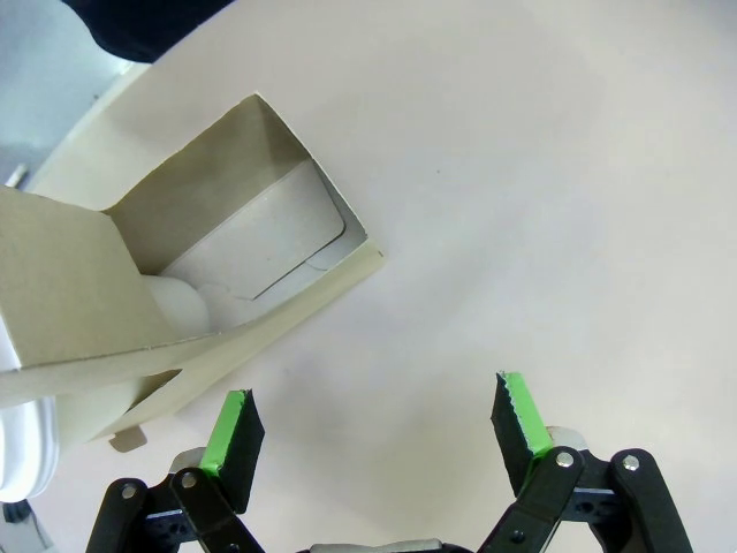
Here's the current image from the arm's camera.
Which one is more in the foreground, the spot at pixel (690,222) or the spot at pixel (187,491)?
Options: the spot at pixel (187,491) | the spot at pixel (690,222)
the spot at pixel (187,491)
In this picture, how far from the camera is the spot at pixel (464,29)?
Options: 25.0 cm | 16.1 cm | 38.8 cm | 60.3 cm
25.0 cm
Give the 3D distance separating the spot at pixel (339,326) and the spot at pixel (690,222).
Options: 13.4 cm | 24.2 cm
24.2 cm
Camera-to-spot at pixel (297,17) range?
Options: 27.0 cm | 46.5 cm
27.0 cm
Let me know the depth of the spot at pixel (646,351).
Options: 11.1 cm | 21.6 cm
21.6 cm
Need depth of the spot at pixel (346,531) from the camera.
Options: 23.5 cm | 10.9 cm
23.5 cm
